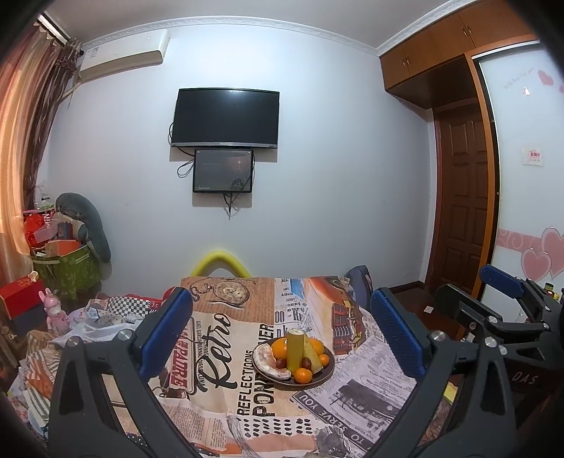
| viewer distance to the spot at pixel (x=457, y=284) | 1.56 m |
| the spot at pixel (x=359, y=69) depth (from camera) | 1.53 m |
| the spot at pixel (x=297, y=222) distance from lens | 1.59 m |
